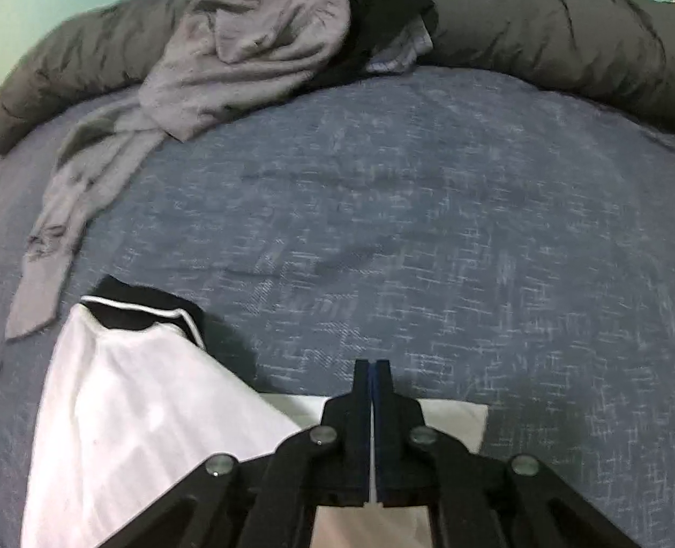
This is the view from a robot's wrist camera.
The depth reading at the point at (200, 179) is 262 mm.
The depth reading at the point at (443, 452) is 66 mm.
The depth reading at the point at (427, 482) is 61 mm.
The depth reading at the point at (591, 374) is 136 mm.
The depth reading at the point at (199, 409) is 113 mm.
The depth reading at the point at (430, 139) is 267 mm.
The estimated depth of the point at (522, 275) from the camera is 179 mm.
